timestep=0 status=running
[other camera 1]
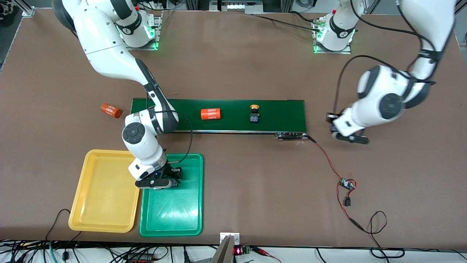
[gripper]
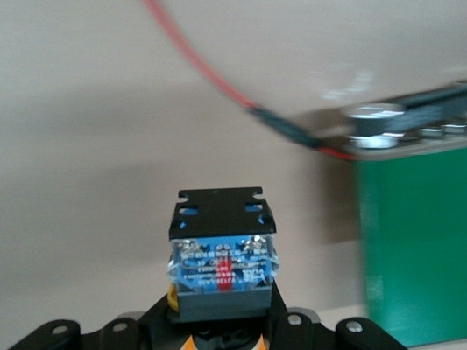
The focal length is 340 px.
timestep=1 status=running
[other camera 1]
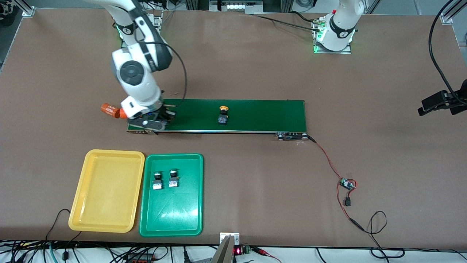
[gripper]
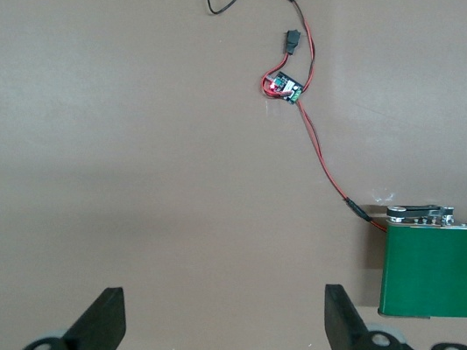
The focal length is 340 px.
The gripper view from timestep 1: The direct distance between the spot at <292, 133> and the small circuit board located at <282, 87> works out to 79 millimeters.
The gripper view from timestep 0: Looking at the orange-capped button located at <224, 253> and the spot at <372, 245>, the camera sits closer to the orange-capped button located at <224, 253>.
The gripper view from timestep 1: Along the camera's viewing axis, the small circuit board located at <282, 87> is 556 millimeters out.
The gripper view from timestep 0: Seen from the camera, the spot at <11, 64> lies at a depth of 231 millimeters.
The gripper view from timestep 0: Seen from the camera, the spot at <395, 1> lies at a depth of 220 millimeters.
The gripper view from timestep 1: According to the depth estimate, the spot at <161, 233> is 602 millimeters from the camera.
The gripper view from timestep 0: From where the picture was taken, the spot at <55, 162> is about 257 millimeters away.
